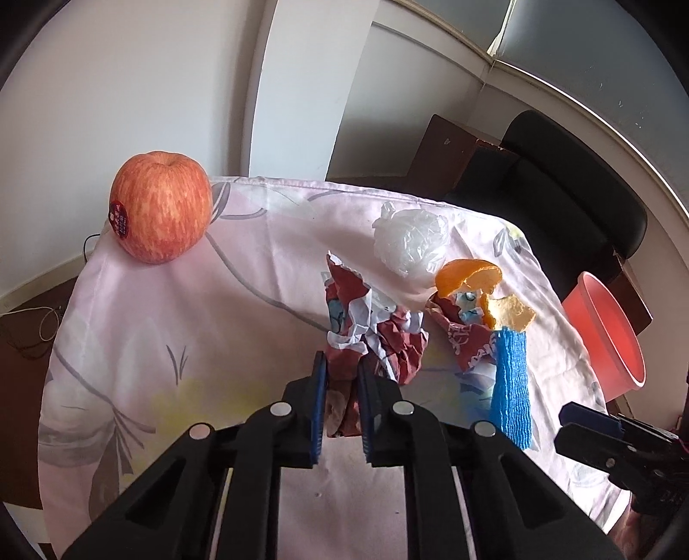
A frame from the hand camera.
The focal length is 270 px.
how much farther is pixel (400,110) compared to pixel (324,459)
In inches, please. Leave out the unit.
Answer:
34.8
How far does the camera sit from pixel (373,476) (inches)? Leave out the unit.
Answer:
4.6
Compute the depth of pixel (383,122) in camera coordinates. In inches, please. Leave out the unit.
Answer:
40.3
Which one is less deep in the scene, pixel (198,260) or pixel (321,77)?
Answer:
pixel (198,260)
